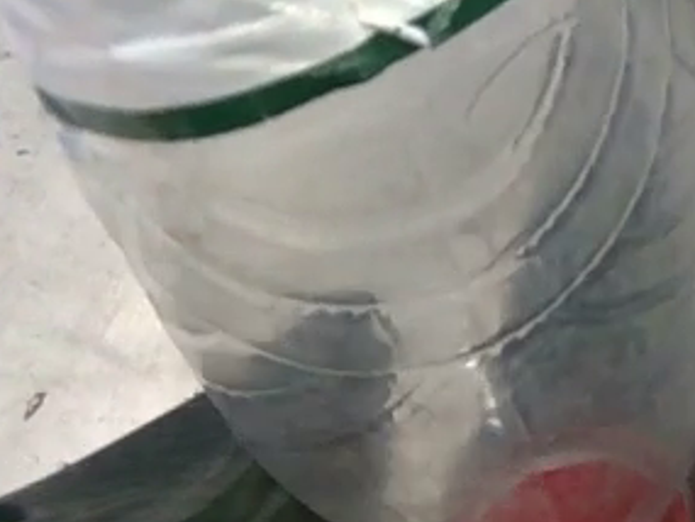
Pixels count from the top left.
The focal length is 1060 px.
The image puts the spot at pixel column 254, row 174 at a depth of seven centimetres.
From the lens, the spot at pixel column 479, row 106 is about seven centimetres away.
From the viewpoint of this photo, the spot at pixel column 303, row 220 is seven centimetres away.
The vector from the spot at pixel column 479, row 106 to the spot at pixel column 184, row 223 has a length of two centimetres.
